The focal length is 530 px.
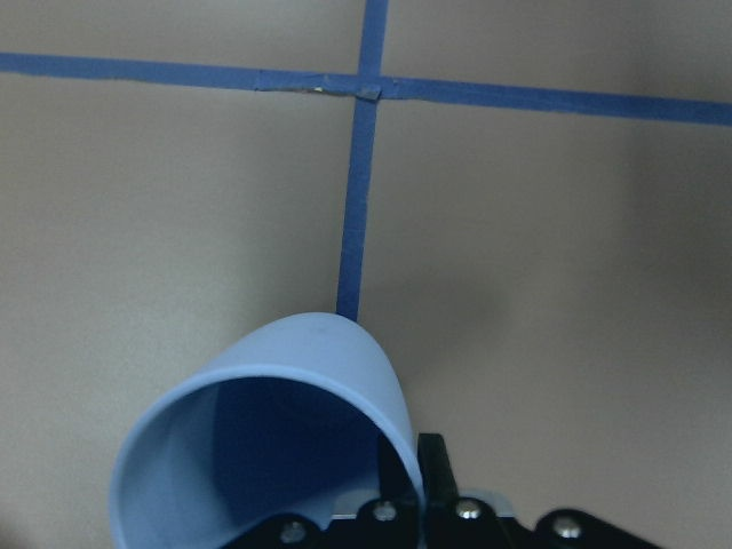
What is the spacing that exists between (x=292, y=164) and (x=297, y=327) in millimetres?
83

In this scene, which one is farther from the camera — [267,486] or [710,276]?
[710,276]

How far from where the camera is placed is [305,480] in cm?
20.1

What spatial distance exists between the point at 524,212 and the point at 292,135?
10.9 cm

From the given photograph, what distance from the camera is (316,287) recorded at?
0.239m

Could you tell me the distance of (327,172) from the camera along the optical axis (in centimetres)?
23.7

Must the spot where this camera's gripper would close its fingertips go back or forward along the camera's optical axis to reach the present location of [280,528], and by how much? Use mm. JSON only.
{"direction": "back", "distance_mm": 56}

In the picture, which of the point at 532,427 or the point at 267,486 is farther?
the point at 532,427

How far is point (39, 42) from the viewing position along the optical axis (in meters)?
0.239

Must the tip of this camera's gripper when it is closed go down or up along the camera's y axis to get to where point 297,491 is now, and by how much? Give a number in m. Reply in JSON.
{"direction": "down", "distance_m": 0.022}

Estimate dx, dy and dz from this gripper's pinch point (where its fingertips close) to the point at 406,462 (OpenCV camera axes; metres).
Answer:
(-0.003, -0.012, -0.032)

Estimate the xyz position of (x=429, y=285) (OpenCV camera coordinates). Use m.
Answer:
(0.027, 0.004, 0.237)

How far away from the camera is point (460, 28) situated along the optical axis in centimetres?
23.4

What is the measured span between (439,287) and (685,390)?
119mm

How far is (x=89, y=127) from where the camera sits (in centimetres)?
23.9

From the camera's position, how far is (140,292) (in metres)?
0.241

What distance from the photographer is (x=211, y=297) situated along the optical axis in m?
0.240

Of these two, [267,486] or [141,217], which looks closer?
[267,486]

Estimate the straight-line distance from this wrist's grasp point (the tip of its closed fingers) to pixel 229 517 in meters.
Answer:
0.066

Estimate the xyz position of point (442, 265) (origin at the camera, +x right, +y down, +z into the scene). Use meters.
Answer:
(0.033, -0.005, 0.237)

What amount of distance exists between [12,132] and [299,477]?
0.201 meters

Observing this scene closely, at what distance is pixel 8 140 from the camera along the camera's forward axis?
241mm

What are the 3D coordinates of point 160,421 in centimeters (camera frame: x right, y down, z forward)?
(-6.0, 4.2, 15.4)

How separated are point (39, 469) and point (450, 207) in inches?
8.82

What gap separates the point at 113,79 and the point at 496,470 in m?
0.247
